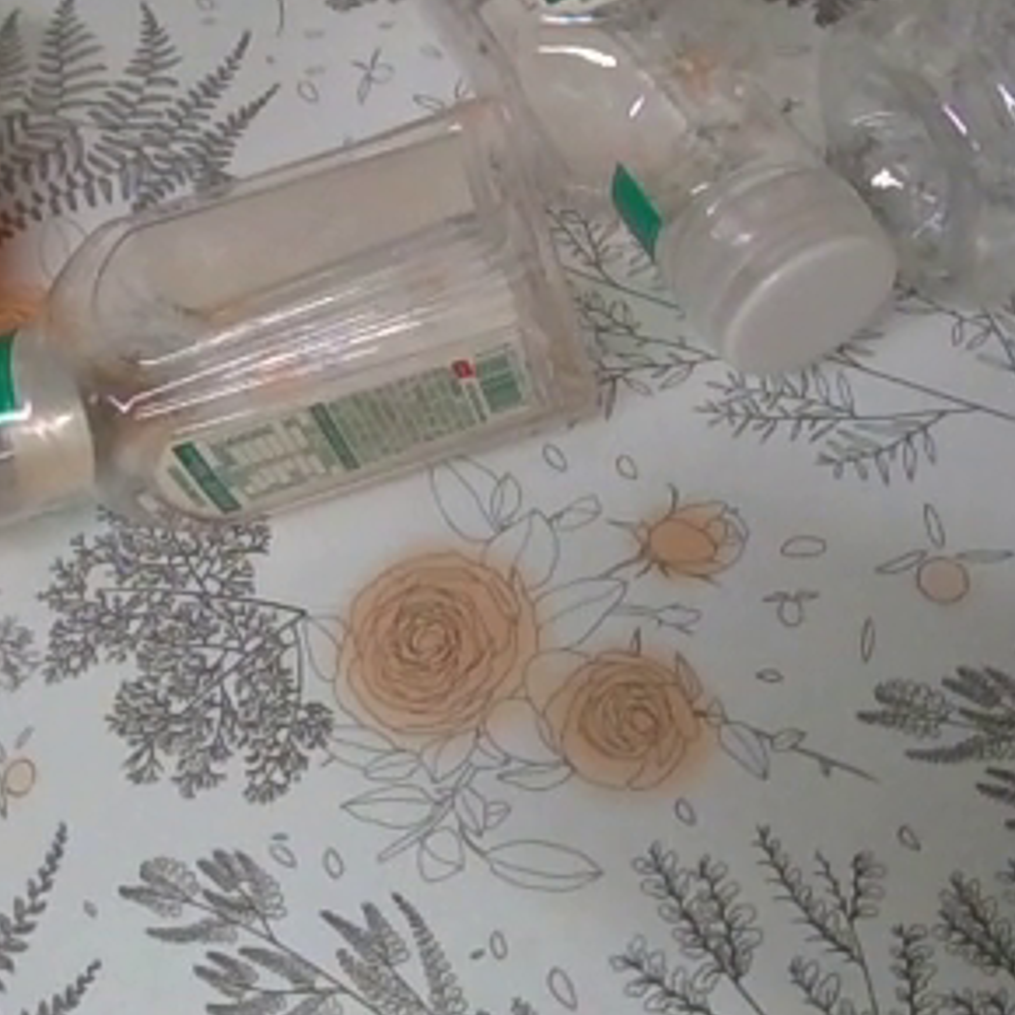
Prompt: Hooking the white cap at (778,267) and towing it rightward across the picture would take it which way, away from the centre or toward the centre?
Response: away from the centre

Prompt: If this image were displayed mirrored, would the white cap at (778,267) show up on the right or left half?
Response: left

